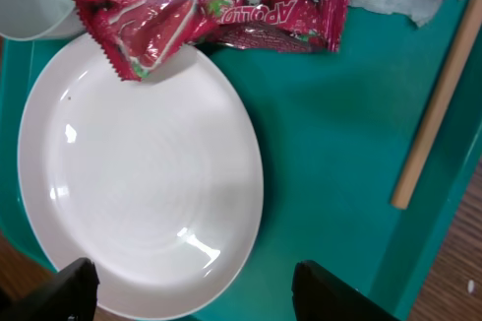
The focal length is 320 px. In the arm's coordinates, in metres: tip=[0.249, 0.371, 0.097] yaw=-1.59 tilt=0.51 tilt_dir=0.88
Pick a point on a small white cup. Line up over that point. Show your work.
Small white cup: pixel (27, 12)
Spot straight below the gripper: (257, 208)
Error right in the image: about -0.165 m
Error up in the image: about 0.120 m
Image right, in the arm's axes = (cos(yaw), sin(yaw)) = (cos(-1.59), sin(-1.59)) = (-0.019, -1.000)
Image up, in the arm's axes = (-sin(yaw), cos(yaw)) = (1.000, -0.019)
Move = error right * image right + error up * image up = -0.165 * (-0.019, -1.000) + 0.120 * (1.000, -0.019) = (0.123, 0.163) m
Target = tip + move = (0.249, 0.371) + (0.123, 0.163) = (0.372, 0.534) m
Distance to move = sqrt(0.123^2 + 0.163^2) = 0.204 m
Lined up already (within 0.02 m)? 0.204 >= 0.02, so no
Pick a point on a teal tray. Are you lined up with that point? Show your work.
Teal tray: pixel (335, 105)
Spot straight below the gripper: (257, 208)
Error right in the image: about 0.036 m
Error up in the image: about 0.055 m
Image right, in the arm's axes = (cos(yaw), sin(yaw)) = (cos(-1.59), sin(-1.59)) = (-0.019, -1.000)
Image up, in the arm's axes = (-sin(yaw), cos(yaw)) = (1.000, -0.019)
Move = error right * image right + error up * image up = 0.036 * (-0.019, -1.000) + 0.055 * (1.000, -0.019) = (0.054, -0.037) m
Target = tip + move = (0.249, 0.371) + (0.054, -0.037) = (0.303, 0.334) m
Distance to move = sqrt(0.054^2 + (-0.037)^2) = 0.065 m
Lined up (within 0.02 m)? 0.065 >= 0.02, so no
